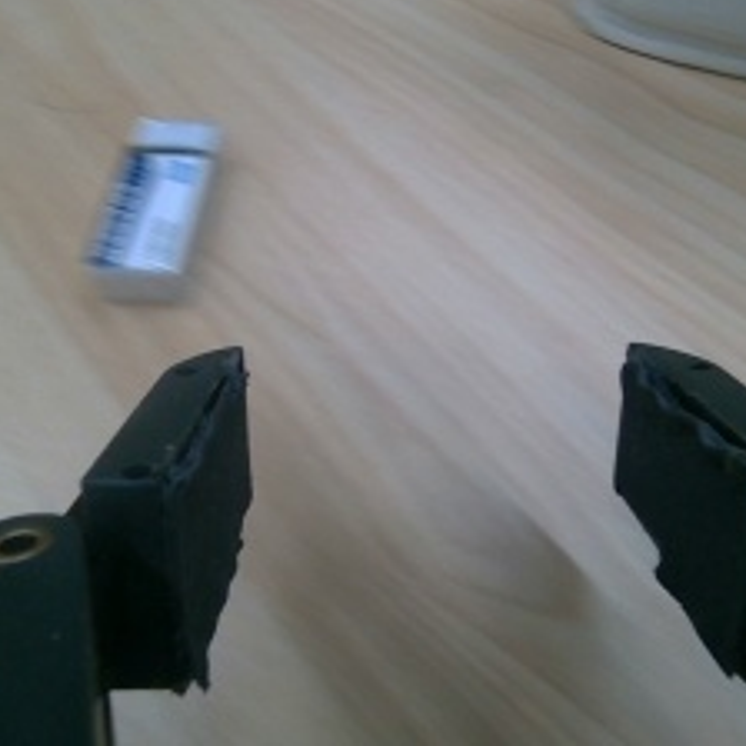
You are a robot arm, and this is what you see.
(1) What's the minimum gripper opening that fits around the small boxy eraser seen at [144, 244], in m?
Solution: 0.019 m
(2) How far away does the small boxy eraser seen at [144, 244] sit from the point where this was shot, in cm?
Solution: 14.4 cm
